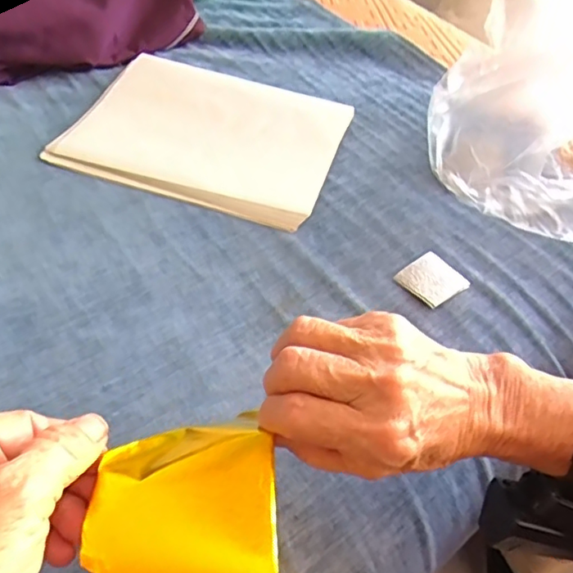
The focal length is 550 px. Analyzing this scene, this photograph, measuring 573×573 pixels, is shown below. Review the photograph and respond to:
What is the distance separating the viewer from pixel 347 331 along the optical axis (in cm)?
26.4

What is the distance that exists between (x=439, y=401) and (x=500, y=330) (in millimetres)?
175

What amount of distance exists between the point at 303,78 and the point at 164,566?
549mm

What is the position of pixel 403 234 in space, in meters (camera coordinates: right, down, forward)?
(0.101, -0.045, 0.476)

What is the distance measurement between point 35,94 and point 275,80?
10.16 inches

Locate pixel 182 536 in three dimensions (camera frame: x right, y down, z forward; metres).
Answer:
(-0.043, 0.103, 0.228)

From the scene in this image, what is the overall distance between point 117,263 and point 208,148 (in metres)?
0.168

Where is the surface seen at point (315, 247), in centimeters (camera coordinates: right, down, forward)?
(2.4, -3.2, 46.1)

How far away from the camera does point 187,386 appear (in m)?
0.369

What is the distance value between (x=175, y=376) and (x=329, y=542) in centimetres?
14.4

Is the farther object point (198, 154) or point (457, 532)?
point (198, 154)

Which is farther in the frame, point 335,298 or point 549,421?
point 335,298

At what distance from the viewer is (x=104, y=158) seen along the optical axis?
0.518 m

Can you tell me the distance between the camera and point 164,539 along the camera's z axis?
8.93 inches

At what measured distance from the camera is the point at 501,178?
0.468m

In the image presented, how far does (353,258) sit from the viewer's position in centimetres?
45.5

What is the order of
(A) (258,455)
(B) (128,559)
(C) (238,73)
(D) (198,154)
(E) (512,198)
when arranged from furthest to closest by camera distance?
(C) (238,73)
(D) (198,154)
(E) (512,198)
(A) (258,455)
(B) (128,559)

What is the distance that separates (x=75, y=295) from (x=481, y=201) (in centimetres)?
34.1

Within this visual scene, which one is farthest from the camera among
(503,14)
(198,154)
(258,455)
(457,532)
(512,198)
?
(503,14)

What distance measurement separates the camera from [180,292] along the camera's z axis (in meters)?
0.425

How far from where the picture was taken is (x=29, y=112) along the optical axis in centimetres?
56.1

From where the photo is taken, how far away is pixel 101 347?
15.10 inches

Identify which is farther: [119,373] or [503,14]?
[503,14]
